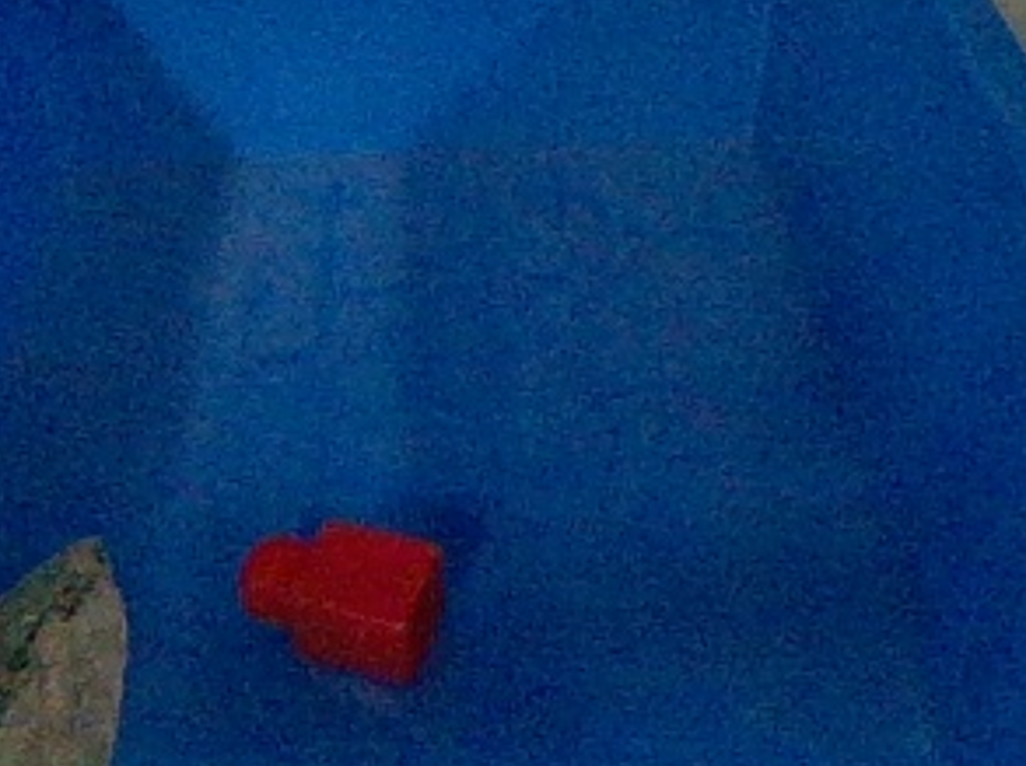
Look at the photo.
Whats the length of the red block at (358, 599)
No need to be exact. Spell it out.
Six centimetres
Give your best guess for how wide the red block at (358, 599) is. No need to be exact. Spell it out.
Four centimetres
